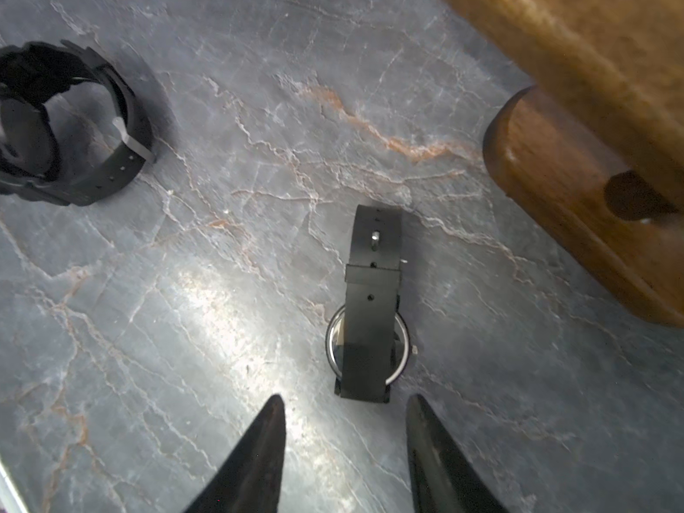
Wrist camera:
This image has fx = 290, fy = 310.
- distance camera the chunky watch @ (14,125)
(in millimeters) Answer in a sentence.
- It's roughly 135 mm from the lens.
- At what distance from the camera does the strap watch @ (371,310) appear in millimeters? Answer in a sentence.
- That's 117 mm.
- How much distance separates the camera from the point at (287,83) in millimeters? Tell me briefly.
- Approximately 160 mm.
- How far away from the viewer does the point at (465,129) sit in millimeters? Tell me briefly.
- Depth: 151 mm.
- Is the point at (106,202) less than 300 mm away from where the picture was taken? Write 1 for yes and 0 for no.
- 1
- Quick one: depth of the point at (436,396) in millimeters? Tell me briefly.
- Somewhere near 141 mm.
